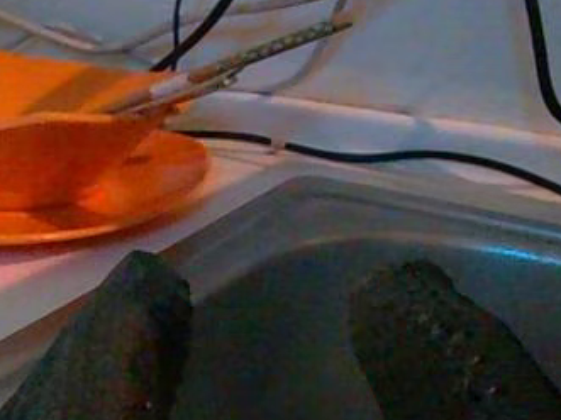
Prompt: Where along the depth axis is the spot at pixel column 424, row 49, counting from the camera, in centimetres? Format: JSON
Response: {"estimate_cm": 43.0}

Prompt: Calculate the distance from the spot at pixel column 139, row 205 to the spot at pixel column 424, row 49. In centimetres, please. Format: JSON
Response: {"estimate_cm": 20.6}

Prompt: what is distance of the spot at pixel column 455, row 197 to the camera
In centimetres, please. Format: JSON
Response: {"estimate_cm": 41.2}

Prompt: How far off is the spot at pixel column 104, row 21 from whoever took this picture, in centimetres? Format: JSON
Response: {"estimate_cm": 52.2}

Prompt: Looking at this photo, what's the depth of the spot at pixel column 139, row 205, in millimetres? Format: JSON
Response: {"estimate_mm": 347}

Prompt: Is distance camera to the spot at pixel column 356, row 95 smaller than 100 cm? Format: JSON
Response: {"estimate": true}

